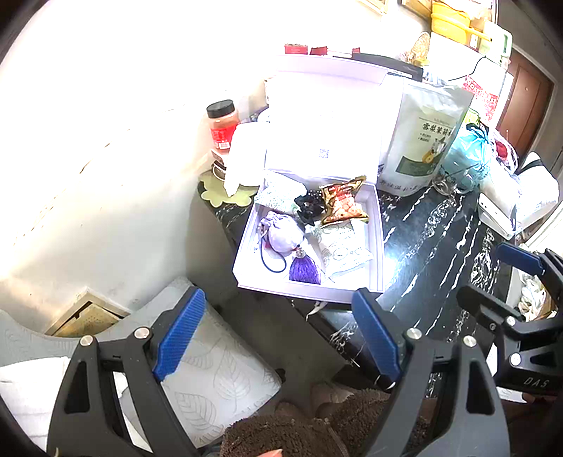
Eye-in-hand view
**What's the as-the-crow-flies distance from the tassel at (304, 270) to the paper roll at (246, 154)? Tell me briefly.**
About 25.3 cm, straight-line.

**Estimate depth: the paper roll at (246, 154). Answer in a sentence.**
The camera is 42.1 cm from the paper roll at (246, 154).

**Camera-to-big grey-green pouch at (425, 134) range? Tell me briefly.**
32.8 cm, roughly.

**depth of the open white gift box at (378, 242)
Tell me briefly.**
36.4 cm or so.

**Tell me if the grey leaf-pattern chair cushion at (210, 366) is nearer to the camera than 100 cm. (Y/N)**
Y

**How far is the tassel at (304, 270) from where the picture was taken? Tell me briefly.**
Approximately 36.2 cm.

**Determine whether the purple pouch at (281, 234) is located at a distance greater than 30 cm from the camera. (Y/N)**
Y

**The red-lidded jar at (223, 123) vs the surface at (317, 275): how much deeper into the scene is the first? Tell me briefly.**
Just about 6.7 cm.

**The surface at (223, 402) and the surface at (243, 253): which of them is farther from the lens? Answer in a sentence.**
That's the surface at (223, 402).

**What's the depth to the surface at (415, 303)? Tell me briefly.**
32.3 cm, roughly.

